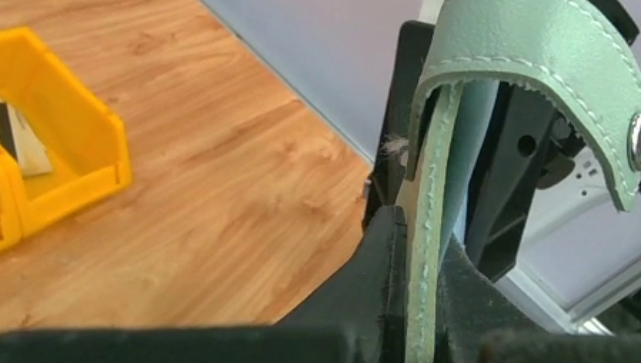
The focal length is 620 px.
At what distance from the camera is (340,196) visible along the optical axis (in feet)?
2.830

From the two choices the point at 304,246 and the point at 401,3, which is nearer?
the point at 304,246

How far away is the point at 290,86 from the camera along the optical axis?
0.964 m

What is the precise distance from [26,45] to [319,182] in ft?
1.246

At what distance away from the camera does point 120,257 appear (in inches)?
25.07

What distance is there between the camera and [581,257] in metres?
0.918

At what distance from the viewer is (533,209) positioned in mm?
591

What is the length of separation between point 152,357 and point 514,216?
0.810 ft

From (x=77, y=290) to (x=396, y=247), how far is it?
0.540m

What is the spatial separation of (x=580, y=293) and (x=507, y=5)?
3.159ft

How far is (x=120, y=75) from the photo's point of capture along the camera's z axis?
0.785 metres

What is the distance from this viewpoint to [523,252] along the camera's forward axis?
964mm

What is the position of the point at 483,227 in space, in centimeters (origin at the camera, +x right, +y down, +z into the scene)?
(6.5, 1.9, 24.1)

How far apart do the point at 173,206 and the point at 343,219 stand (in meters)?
0.231

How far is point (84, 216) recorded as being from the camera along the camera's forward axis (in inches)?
25.37

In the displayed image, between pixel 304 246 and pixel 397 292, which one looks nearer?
pixel 397 292

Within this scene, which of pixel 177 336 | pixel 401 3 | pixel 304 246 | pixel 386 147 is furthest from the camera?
pixel 401 3

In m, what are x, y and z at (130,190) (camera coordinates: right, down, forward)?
(-0.195, 0.008, 0.689)

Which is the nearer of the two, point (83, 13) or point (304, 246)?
point (304, 246)

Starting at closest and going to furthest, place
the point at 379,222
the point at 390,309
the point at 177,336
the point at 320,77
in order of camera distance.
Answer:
1. the point at 177,336
2. the point at 390,309
3. the point at 379,222
4. the point at 320,77

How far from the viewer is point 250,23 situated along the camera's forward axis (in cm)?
104.1

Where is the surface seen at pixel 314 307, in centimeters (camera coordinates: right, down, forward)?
(0.0, 1.7, 8.8)

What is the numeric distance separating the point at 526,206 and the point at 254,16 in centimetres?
83.9
